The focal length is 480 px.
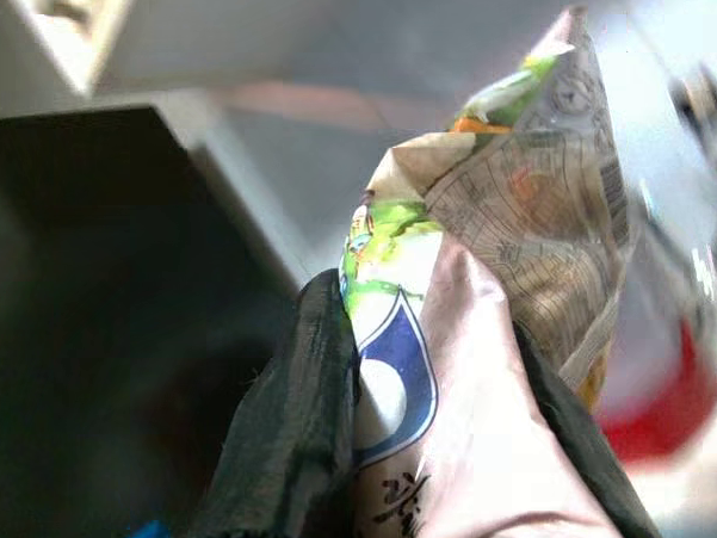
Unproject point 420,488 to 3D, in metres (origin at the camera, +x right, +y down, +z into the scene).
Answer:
(0.008, 0.027, 0.061)

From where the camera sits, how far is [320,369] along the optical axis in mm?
63

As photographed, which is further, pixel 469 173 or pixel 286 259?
pixel 286 259

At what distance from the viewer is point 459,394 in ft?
0.203

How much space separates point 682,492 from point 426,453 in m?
0.411

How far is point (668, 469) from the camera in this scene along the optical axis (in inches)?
14.88

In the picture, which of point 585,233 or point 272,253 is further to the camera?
point 272,253

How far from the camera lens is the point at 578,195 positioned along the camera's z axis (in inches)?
4.55

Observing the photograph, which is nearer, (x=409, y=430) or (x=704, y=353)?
(x=409, y=430)

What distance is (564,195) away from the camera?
0.112 meters

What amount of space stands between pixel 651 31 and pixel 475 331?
48.9cm

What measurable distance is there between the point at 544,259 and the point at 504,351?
0.047 m

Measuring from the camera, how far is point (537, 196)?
0.107 m

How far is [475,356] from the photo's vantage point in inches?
2.51

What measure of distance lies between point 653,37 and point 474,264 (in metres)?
0.478

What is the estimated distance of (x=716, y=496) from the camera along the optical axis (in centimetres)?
34.7

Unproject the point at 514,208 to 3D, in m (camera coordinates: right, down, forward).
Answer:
(0.033, -0.013, 0.102)
